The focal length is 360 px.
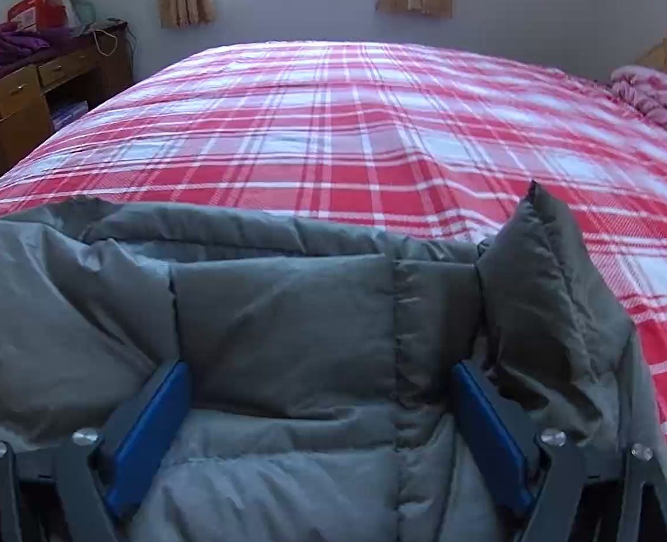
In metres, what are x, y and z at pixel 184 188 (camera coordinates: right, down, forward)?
(-0.126, -0.070, 0.278)

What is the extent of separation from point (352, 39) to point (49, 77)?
1.580 metres

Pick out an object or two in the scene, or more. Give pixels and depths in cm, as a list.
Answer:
- grey puffer jacket [282,311]: 11.3 cm

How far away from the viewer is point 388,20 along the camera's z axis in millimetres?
1560

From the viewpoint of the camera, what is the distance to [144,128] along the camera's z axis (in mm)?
396

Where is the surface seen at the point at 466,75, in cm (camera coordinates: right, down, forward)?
(28.8, -41.3, 64.2)

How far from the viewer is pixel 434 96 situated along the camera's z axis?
1.573 feet

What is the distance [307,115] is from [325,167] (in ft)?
0.461

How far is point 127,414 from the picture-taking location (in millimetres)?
75

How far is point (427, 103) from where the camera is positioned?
441mm

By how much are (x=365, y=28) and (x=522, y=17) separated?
0.914 m

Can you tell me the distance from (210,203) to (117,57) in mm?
2091

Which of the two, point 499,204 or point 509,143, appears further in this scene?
point 509,143

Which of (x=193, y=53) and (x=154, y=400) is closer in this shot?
(x=154, y=400)

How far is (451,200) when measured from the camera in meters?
0.256

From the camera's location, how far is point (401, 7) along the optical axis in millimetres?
1448

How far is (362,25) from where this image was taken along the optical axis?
1599 mm

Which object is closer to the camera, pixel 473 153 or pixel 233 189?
pixel 233 189
